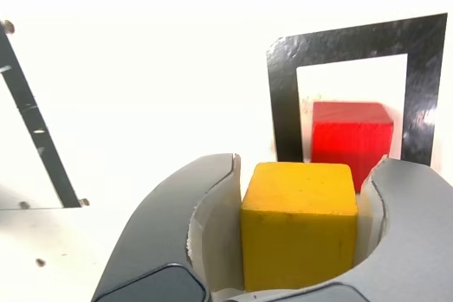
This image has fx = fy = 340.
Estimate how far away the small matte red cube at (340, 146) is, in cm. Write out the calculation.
True size ≈ 3.9 cm
Endpoints: (311, 145), (389, 149)
Size in the image = √((389 - 311)² + (149 - 145)²) = 78 px
Distance from the camera = focal length · true size / size in the image = 340 · 3.9 / 78 = 17.0 cm
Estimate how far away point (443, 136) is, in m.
0.204
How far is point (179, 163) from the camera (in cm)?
24.8
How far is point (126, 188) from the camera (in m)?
0.268
